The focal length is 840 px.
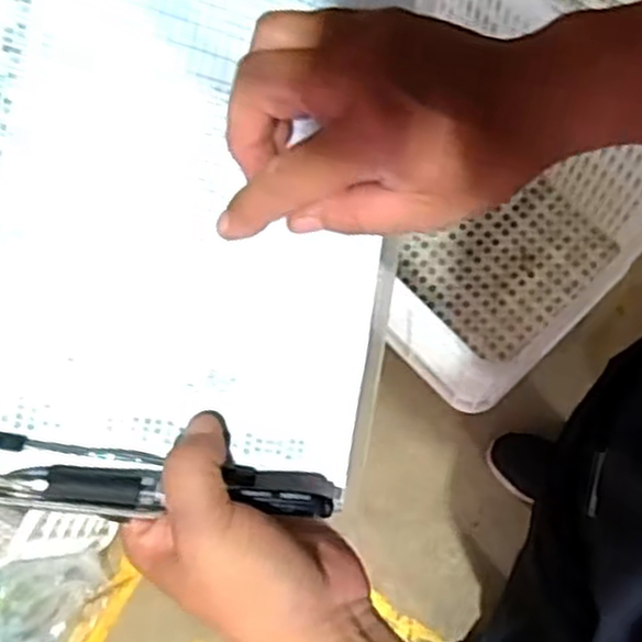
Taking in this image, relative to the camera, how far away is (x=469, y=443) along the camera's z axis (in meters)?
1.367

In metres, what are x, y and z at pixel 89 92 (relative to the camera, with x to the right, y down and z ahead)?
(-0.097, -0.096, 0.383)

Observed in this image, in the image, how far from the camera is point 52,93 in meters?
0.377

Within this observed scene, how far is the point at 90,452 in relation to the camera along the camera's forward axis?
367mm

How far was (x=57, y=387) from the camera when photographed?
14.40 inches

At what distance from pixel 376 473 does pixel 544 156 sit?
105.7 centimetres

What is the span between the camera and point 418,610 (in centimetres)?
130.6

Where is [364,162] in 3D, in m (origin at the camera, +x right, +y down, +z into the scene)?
(0.019, -0.061, 0.339)

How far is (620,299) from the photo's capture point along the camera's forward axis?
1384 mm

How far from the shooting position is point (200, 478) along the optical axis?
34.7 centimetres

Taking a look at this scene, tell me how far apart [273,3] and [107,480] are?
0.758 ft

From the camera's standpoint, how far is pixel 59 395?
1.200 ft

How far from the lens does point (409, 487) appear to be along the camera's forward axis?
136.5cm

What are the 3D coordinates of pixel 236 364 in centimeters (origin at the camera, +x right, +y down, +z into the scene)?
(-3.7, 2.2, 39.0)
